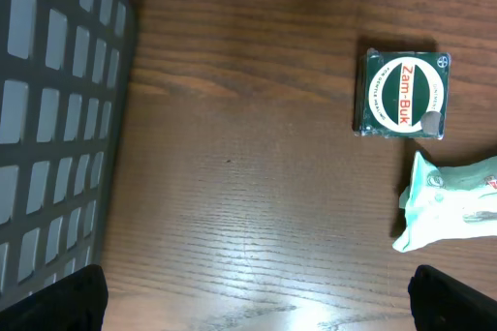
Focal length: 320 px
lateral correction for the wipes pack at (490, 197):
right
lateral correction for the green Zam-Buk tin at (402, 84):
right
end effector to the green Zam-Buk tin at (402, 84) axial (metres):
0.166
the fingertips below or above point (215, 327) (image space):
above
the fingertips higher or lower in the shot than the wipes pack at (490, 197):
lower
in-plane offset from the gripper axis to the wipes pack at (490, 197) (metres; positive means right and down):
(0.170, 0.043)
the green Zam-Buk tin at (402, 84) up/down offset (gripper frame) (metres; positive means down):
-0.029
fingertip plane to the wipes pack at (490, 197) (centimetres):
12.3
